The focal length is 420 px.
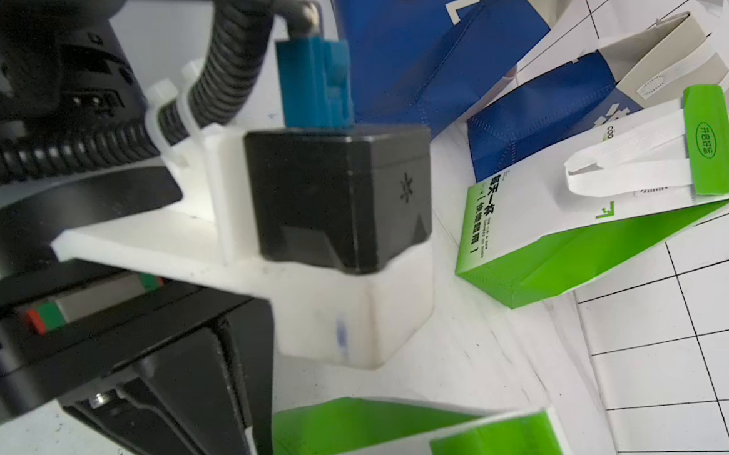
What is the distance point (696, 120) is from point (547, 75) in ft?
0.587

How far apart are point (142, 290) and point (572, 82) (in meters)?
0.462

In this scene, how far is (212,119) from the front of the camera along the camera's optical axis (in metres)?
0.107

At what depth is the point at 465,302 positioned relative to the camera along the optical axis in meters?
0.465

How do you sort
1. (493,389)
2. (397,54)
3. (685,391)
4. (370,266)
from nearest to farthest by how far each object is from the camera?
(370,266) → (397,54) → (493,389) → (685,391)

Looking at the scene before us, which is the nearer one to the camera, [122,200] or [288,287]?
[288,287]

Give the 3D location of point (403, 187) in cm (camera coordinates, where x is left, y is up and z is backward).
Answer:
(-0.9, 0.8, -8.9)

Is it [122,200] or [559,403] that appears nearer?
[122,200]

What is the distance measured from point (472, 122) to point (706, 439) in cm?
49.8

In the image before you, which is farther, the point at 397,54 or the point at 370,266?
the point at 397,54

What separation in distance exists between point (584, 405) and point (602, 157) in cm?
34.1

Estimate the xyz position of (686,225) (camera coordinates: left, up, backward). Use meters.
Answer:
(-0.268, 0.002, -0.310)

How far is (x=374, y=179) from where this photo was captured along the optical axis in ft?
0.264

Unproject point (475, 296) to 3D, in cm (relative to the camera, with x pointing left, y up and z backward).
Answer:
(-13.3, -7.7, -47.9)

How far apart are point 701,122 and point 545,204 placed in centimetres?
14.2

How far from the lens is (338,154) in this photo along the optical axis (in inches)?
3.19

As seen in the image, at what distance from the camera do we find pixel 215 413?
0.463 ft

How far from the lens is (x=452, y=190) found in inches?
20.39

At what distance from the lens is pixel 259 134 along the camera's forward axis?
93mm

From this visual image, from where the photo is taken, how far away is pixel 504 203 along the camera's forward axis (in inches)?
17.48

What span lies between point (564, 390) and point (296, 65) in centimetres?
55.4

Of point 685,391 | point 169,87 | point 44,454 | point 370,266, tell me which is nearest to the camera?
point 370,266

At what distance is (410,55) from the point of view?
1.280ft
